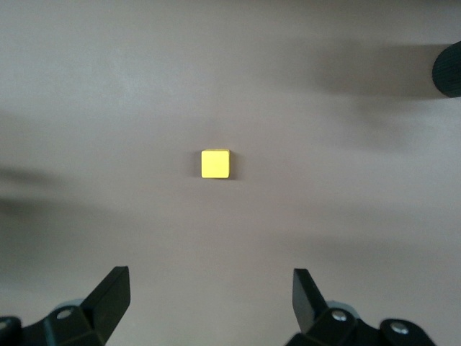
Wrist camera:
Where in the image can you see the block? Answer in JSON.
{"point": [215, 163]}
